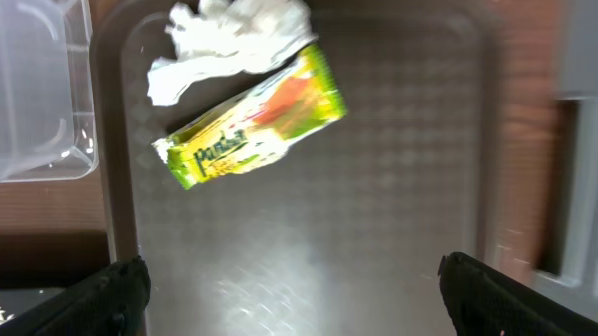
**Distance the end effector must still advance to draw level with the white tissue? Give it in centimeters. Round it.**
roughly 18 centimetres

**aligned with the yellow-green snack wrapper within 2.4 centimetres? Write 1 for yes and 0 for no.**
0

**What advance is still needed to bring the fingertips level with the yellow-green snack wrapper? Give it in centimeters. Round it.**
roughly 15 centimetres

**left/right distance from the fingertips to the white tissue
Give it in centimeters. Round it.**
left by 4 centimetres

